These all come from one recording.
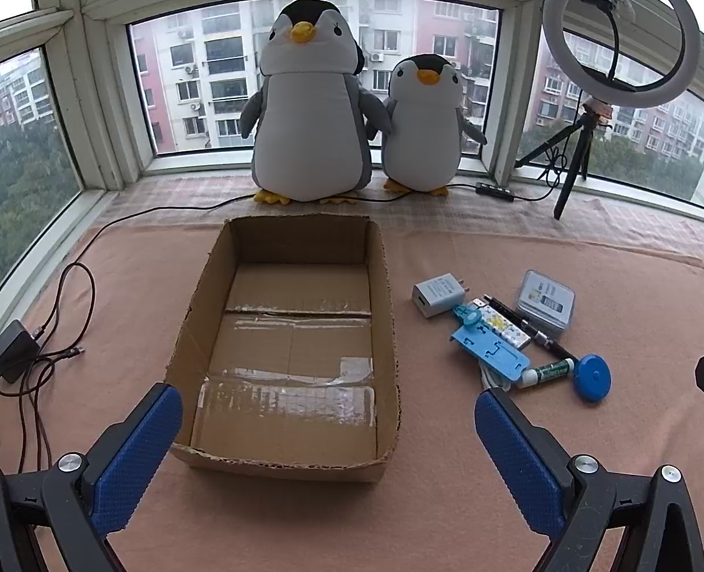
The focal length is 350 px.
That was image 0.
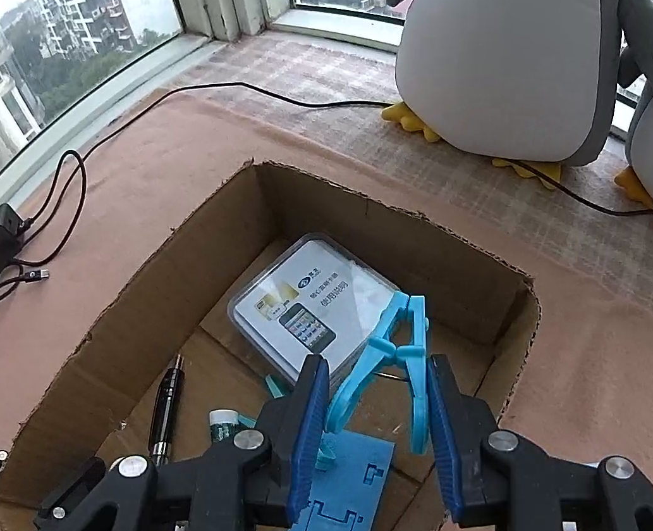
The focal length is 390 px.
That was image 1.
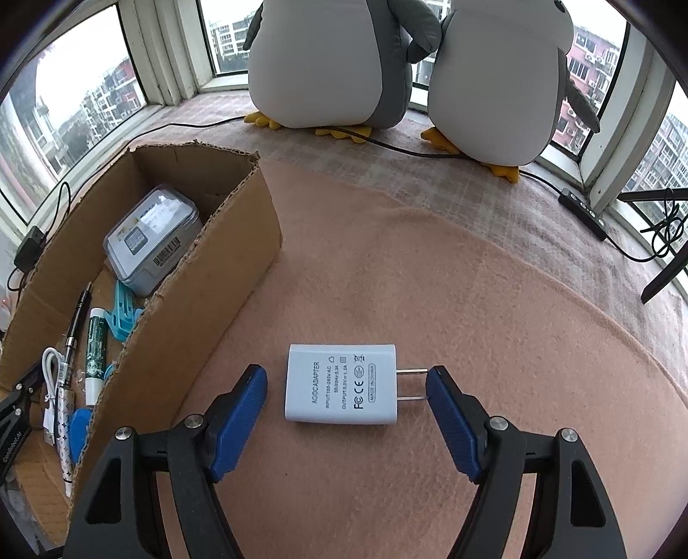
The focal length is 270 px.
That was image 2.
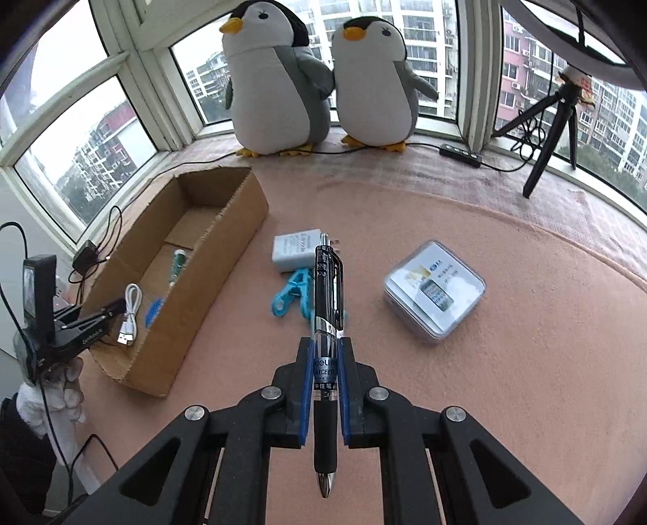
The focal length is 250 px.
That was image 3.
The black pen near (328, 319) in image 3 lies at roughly 12.2 centimeters from the camera.
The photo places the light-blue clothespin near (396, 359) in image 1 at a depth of 11.7 centimeters.
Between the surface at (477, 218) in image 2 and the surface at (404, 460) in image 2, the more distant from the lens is the surface at (477, 218) in image 2.
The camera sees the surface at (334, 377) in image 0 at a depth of 31.3 centimeters.
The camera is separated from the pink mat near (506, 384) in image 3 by 15.3 centimeters.
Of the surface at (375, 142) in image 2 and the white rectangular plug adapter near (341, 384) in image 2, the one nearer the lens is the white rectangular plug adapter near (341, 384) in image 2.
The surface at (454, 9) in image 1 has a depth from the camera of 20.6 centimeters.
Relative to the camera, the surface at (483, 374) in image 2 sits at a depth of 12.7 centimeters.
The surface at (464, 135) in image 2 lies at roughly 18.7 centimeters from the camera.
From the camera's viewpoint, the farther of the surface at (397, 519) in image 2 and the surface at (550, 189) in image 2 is the surface at (550, 189) in image 2.
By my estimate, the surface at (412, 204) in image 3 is 27.2 centimeters from the camera.
